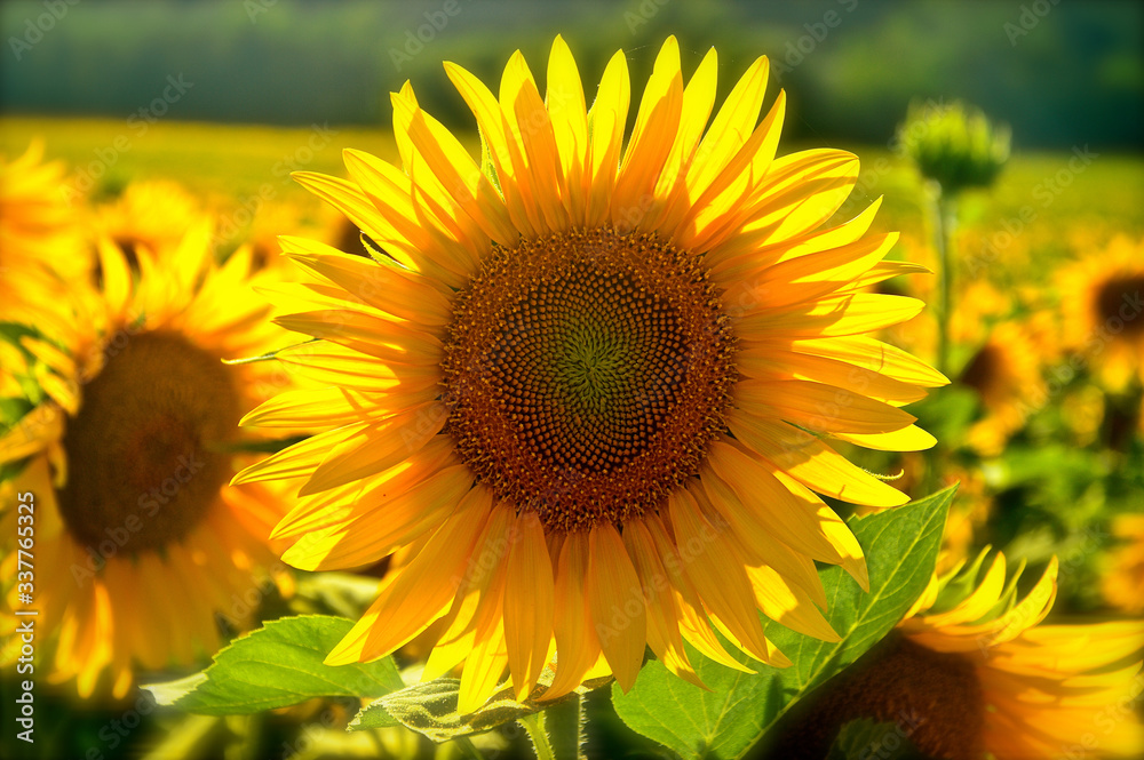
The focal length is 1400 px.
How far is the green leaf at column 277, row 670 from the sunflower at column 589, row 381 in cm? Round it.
Approx. 15 centimeters
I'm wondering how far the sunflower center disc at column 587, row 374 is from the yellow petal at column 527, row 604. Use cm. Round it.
Approx. 9 centimeters
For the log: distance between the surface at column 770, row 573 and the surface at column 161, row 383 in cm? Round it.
Approx. 32 centimeters
